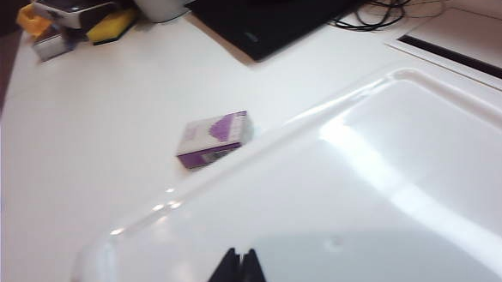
Query: Would the gripper still be short of the purple box located at (210, 138) after advancing 51cm in the direction it points?
Options: Yes | No
Result: No
Query: How far to the left or right of where the gripper is pointing is the purple box located at (210, 138)?
Options: left 7.0cm | right 7.0cm
Result: left 7.0cm
